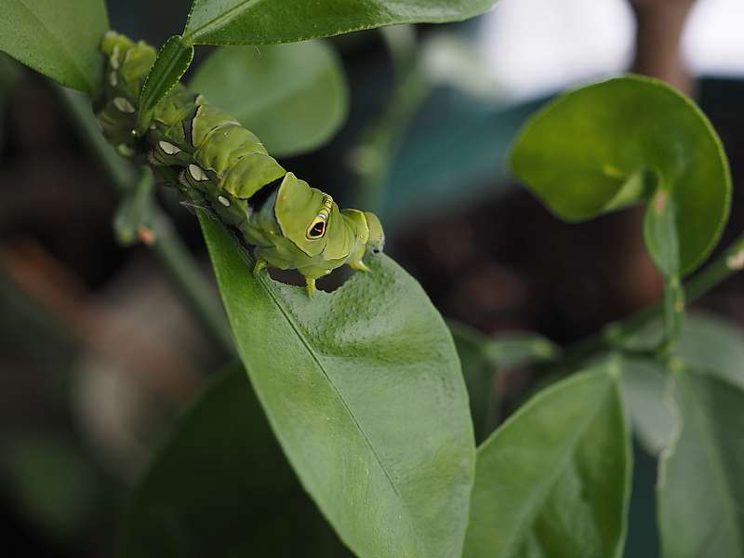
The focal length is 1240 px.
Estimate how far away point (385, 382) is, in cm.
13.2
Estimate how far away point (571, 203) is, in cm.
16.4
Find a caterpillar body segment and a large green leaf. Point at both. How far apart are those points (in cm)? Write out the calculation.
Caterpillar body segment: at (229, 171), depth ~ 13.1 cm
Large green leaf: at (628, 158), depth ~ 15.6 cm
Offset in the image plane ~ 4.7 cm
Depth offset = 15.6 - 13.1 = 2.5 cm
Straight-line distance = sqrt(offset in the image plane**2 + depth offset**2) = sqrt(4.7**2 + 2.5**2) = 5.3 cm
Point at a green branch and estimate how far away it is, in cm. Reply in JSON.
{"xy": [160, 227], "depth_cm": 17.9}
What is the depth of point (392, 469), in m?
0.13
